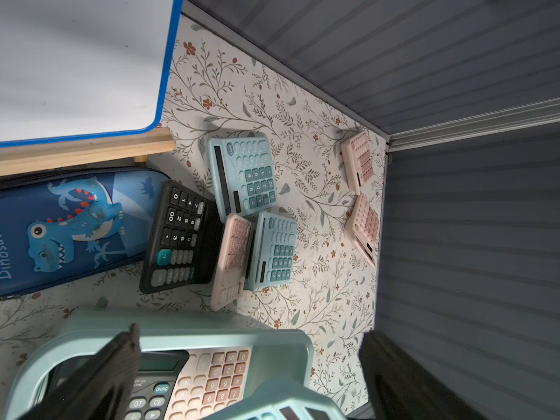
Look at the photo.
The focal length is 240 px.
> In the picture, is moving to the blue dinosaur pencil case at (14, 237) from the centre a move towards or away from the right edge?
away from
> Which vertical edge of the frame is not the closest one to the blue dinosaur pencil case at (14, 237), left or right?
right
